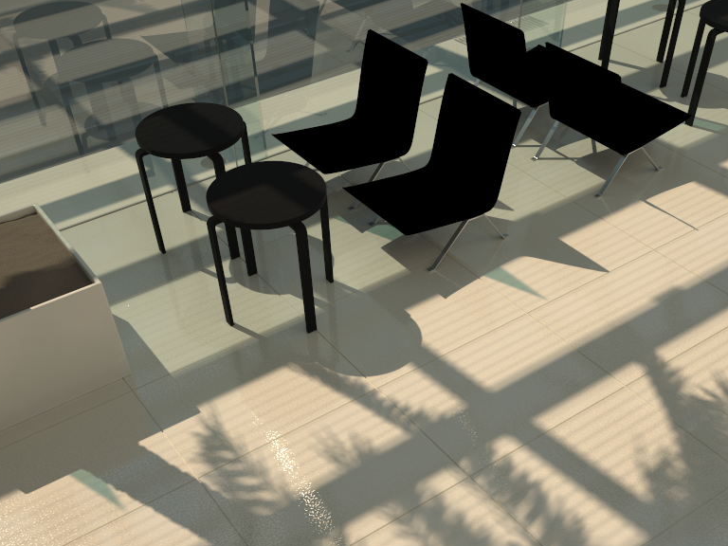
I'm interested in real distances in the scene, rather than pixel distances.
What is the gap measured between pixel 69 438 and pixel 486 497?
2262mm

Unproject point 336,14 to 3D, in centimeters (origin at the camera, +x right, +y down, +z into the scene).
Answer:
(-20, -185, 666)

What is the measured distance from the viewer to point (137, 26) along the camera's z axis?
19.1 ft

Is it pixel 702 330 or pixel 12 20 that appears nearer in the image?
pixel 702 330

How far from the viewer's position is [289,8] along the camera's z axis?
6.41 meters

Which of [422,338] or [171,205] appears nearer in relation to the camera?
[422,338]

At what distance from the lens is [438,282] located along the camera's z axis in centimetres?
546

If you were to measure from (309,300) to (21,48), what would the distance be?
2355 millimetres

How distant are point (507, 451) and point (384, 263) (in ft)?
6.01

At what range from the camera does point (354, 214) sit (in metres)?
6.15

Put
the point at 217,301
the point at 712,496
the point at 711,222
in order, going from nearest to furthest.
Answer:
the point at 712,496
the point at 217,301
the point at 711,222

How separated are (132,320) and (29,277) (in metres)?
0.80

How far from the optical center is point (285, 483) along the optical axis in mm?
4101

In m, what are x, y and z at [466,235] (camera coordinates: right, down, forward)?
(0.71, -0.25, 5.88)

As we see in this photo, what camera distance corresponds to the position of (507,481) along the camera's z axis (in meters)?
4.06

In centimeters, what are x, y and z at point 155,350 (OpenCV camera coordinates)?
(-125, 46, 500)

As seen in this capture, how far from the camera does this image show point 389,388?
4657mm

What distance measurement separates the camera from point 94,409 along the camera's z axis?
4.60 m

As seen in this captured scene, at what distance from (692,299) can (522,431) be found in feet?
5.37

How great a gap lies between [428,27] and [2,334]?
4392 millimetres

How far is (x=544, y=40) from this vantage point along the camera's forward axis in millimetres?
7572

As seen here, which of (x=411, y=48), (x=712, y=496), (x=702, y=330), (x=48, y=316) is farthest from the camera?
(x=411, y=48)
